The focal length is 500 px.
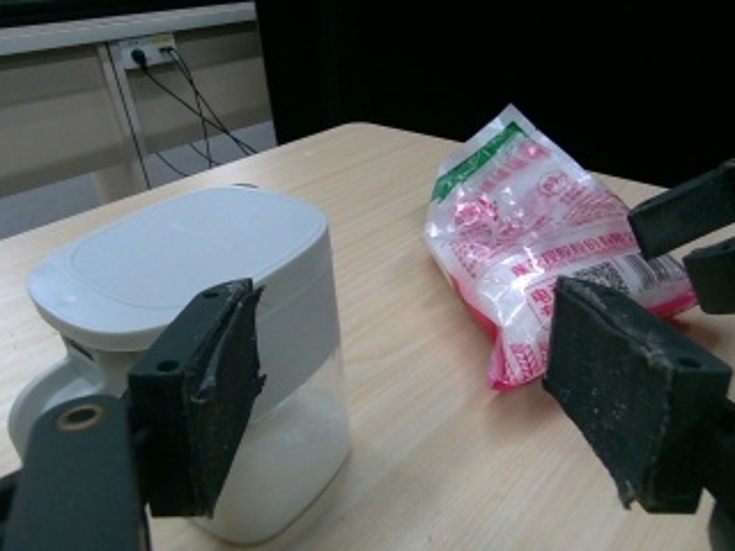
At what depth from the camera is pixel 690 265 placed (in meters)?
0.163

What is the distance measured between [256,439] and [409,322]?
6.30 inches

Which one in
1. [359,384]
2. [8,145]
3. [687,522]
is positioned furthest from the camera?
[8,145]

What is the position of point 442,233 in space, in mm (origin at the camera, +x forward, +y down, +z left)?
(325, -28, -48)

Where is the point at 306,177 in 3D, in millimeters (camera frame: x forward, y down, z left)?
(526, -103, 64)

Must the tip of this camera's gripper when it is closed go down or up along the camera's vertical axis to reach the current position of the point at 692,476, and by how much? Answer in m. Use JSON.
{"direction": "down", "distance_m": 0.020}

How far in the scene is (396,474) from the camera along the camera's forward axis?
0.712ft

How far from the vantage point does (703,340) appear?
11.06 inches

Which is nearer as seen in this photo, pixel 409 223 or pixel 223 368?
pixel 223 368

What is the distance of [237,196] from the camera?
0.617 feet

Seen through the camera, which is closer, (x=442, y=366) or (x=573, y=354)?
(x=573, y=354)

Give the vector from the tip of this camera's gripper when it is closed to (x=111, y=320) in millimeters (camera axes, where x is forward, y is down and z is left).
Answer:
(18, 4, 77)

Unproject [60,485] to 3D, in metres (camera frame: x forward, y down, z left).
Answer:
(0.054, 0.023, 0.033)

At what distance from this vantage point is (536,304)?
248mm

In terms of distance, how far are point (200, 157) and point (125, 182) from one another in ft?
0.874

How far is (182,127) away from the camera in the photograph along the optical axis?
1.667 meters

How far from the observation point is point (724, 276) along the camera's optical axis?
0.513 feet

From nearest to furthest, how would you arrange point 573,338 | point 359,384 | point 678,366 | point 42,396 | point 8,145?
point 678,366
point 573,338
point 42,396
point 359,384
point 8,145

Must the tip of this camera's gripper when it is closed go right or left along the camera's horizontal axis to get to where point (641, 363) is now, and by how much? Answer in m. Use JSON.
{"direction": "right", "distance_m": 0.030}

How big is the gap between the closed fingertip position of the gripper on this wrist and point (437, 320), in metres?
0.198

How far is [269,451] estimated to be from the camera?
0.169 meters

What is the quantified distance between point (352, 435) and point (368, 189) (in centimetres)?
30.1

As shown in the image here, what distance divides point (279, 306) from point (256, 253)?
1.8 cm

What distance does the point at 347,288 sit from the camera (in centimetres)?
34.4

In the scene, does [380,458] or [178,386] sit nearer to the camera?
[178,386]

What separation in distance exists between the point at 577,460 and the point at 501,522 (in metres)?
0.048
